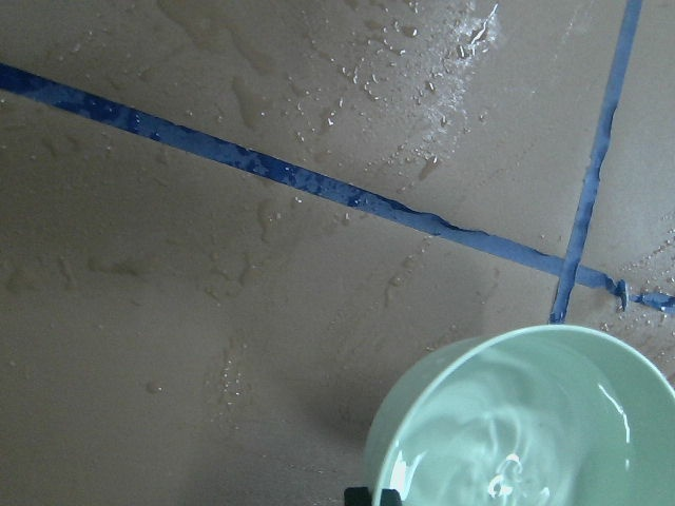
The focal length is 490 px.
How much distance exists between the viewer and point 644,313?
280 millimetres

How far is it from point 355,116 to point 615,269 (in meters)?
0.169

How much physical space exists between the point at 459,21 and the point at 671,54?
0.135 meters

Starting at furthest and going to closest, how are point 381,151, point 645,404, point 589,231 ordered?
point 589,231 → point 381,151 → point 645,404

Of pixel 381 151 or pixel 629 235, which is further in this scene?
pixel 629 235

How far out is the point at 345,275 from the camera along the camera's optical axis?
23.6cm

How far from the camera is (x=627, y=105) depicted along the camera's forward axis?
0.273 metres

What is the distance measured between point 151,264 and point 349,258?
90mm

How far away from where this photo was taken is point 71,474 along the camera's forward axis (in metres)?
0.208

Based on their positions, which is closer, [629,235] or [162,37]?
[162,37]

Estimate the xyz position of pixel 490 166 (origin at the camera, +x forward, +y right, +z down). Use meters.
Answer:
(0.254, 0.079, -0.046)

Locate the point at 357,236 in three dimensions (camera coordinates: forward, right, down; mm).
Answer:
(237, 9, -9)

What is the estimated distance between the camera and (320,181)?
0.760 feet

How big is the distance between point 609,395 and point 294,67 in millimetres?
200

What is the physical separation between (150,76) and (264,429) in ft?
0.545

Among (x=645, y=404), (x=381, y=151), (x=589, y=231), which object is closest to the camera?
(x=645, y=404)

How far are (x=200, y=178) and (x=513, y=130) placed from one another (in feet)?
0.525

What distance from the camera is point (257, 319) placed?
0.741 feet

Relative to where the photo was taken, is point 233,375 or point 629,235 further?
point 629,235

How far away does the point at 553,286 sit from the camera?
0.265m

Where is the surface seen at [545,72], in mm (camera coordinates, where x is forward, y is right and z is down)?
(260, 110, -98)

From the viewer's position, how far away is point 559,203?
26.4 centimetres

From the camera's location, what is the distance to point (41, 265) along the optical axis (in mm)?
203
